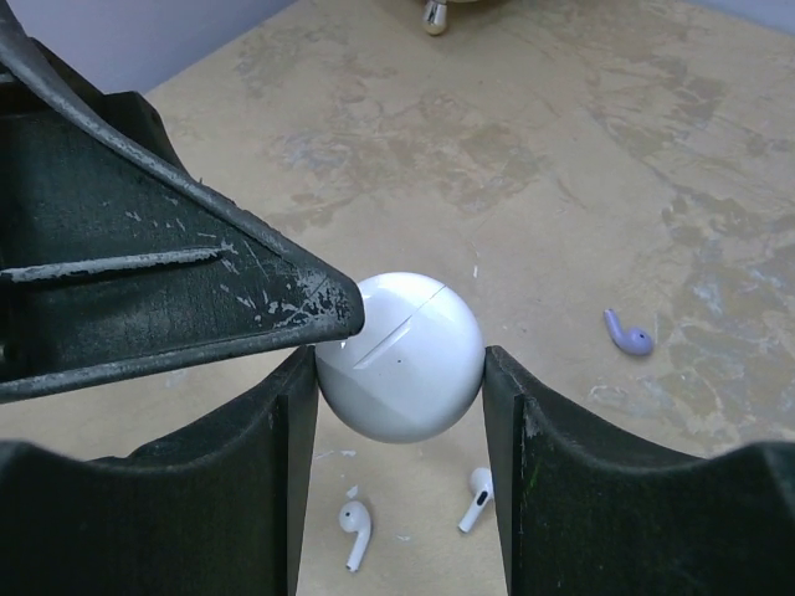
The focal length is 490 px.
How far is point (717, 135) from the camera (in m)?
0.345
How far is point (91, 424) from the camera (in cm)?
32.3
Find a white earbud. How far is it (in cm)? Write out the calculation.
Location: (481, 484)
Opposite edges: (472, 525), (486, 468)
Span in the image = √((486 - 472)² + (525 - 468)²) = 59 px
Actual span ≈ 2.9 cm
Depth = focal length × actual span / span in the image = 490 × 2.9 / 59 = 24.1 cm
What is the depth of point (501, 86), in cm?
41.5
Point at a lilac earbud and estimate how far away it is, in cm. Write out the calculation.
Location: (636, 342)
Opposite edges: (605, 322), (651, 352)
Span in the image = √((651 - 605)² + (352 - 322)²) = 55 px
Actual span ≈ 3.0 cm
Depth = focal length × actual span / span in the image = 490 × 3.0 / 55 = 26.7 cm
